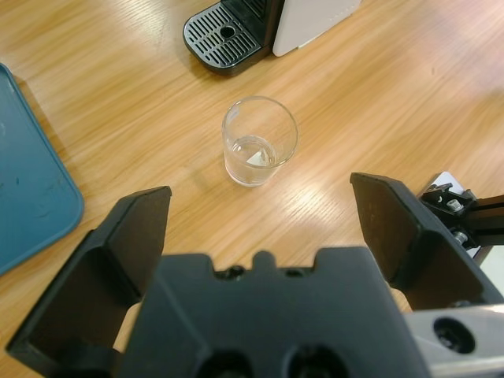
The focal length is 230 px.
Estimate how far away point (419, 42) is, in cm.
37.9
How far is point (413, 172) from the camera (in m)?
0.333
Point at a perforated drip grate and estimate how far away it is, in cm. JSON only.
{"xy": [216, 35], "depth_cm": 29.0}
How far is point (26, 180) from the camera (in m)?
0.250
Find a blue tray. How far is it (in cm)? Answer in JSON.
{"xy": [41, 198], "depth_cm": 24.9}
